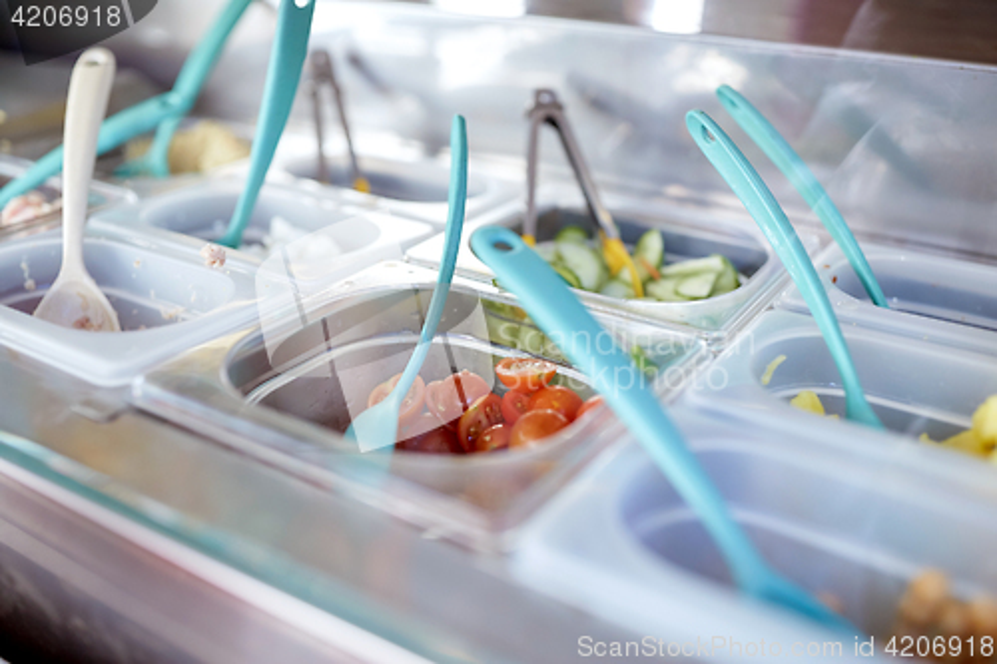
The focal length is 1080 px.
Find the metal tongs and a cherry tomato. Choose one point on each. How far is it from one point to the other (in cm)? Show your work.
Metal tongs: at (585, 180), depth ≈ 56.2 cm
Cherry tomato: at (455, 395), depth ≈ 46.2 cm
Gap across the image ≈ 12.4 cm
Depth gap = 56.2 - 46.2 = 10.0 cm
Total distance = √(gap across the image² + depth gap²) = √(12.4² + 10.0²) = 15.9 cm
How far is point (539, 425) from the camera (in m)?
0.40
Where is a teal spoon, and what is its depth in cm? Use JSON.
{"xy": [639, 413], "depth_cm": 33.9}
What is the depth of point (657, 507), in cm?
36.9
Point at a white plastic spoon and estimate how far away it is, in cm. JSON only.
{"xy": [74, 196], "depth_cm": 50.7}
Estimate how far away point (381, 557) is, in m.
0.34
